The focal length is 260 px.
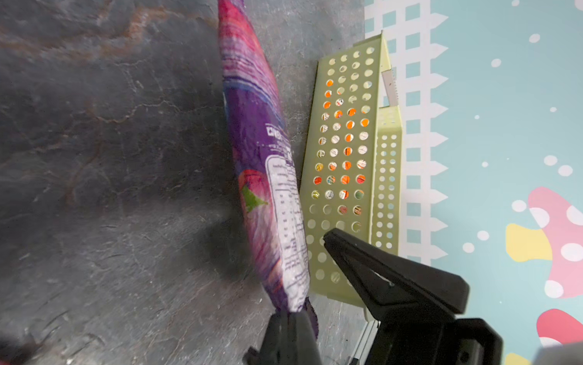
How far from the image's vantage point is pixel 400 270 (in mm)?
149

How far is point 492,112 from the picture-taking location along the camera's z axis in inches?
21.19

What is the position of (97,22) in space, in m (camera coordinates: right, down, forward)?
(-0.090, -0.069, 0.118)

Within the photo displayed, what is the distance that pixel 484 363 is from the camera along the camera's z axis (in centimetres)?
14.1

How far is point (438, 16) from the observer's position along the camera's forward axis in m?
0.577

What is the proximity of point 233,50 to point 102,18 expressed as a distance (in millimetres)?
67

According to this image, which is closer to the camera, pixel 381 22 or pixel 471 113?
pixel 471 113

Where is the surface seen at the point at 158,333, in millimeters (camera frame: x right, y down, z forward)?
(-75, 79, 144)

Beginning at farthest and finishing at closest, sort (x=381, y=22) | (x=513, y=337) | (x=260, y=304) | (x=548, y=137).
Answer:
(x=381, y=22) → (x=513, y=337) → (x=548, y=137) → (x=260, y=304)

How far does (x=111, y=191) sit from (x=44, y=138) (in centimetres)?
3.2

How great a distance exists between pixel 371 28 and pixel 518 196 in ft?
1.556

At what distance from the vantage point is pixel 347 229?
0.251 m

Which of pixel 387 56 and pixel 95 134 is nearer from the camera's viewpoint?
pixel 95 134

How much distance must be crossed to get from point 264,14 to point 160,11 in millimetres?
117

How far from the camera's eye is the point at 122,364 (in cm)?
12.7

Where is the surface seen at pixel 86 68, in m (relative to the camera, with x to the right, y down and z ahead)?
(-0.092, -0.048, 0.114)

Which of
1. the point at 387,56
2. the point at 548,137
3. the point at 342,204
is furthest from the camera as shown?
the point at 548,137

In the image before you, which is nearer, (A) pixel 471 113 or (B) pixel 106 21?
(B) pixel 106 21

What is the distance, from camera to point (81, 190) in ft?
0.367

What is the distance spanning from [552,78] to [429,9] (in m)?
0.269

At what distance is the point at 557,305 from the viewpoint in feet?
1.648

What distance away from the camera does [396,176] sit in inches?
17.55

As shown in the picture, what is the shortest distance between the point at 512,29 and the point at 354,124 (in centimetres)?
48.5
